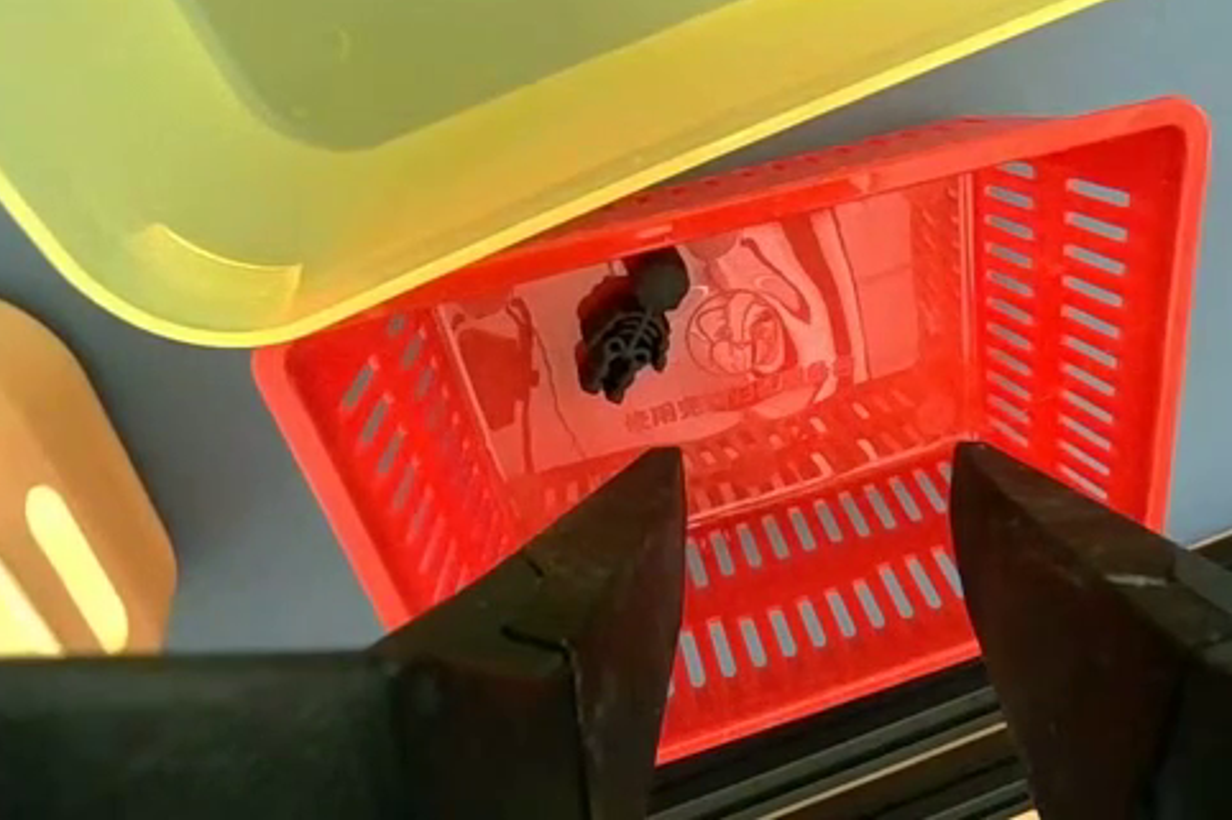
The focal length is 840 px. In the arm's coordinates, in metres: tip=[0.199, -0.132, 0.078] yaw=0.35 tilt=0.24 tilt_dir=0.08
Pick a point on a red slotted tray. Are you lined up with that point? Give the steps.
Red slotted tray: at (793, 435)
Where the gripper would land: (695, 286)
Gap right in the image ~ 0.025 m
Gap up in the image ~ -0.043 m
Image right, in the arm's axes = (cos(yaw), sin(yaw)) = (cos(0.35), sin(0.35)) = (0.939, 0.343)
Image up, in the arm's axes = (-sin(yaw), cos(yaw)) = (-0.343, 0.939)
Move = gap right * image right + gap up * image up = 0.025 * (0.939, 0.343) + (-0.043) * (-0.343, 0.939) = (0.038, -0.032) m
Goal = tip + move = (0.199, -0.132) + (0.038, -0.032) = (0.237, -0.164) m
Distance to move = sqrt(0.038**2 + (-0.032)**2) = 0.050 m
Lined up (within 0.02 m)? 0.050 >= 0.02, so no
